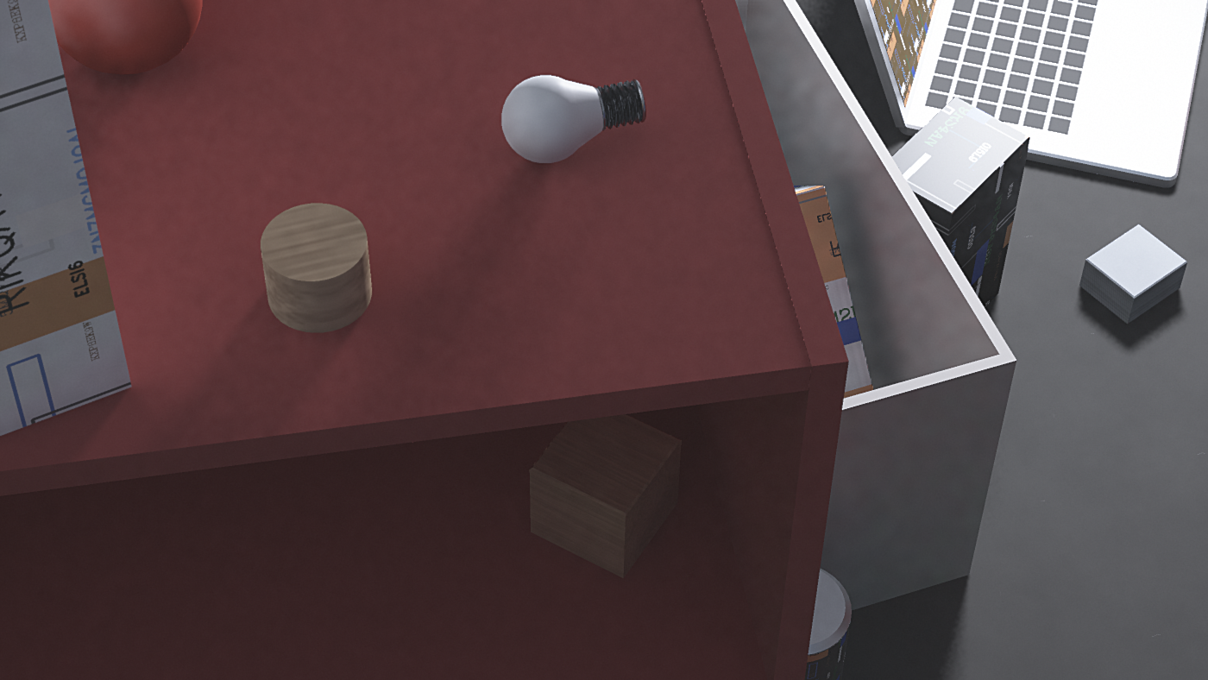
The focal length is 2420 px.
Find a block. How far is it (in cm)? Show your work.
Location: (1133, 273)
Endpoints: (1095, 299), (1169, 248)
Span in pixels = √((1169 - 1095)² + (299 - 248)²) = 90 px
Actual span ≈ 6.4 cm
Distance = focal length · actual span / span in pixels = 2420 · 6.4 / 90 = 172.1 cm
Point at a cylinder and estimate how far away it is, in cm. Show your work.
Location: (317, 267)
Endpoints: (310, 203), (322, 331)
Span in pixels = √((322 - 310)² + (331 - 203)²) = 129 px
Actual span ≈ 4.6 cm
Distance = focal length · actual span / span in pixels = 2420 · 4.6 / 129 = 86.3 cm
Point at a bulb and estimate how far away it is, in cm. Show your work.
Location: (565, 115)
Endpoints: (501, 119), (644, 119)
Span in pixels = 644 - 501 = 143 px
Actual span ≈ 5.5 cm
Distance = focal length · actual span / span in pixels = 2420 · 5.5 / 143 = 93.1 cm
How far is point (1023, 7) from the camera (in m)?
1.934
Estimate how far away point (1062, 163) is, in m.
1.830
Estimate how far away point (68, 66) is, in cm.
94.0
